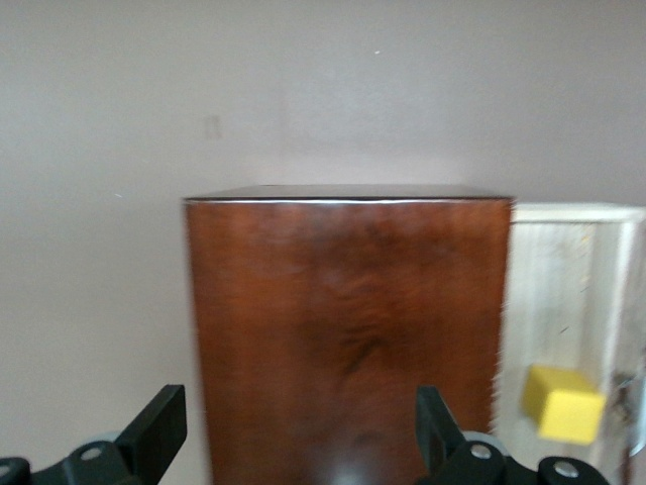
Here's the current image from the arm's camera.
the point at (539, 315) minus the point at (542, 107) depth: -6.5 cm
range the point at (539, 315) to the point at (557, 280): 3.9 cm
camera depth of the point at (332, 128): 48.7 cm
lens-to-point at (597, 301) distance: 36.0 cm
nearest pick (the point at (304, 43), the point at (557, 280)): the point at (557, 280)
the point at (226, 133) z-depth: 50.3 cm
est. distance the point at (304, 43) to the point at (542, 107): 29.2 cm
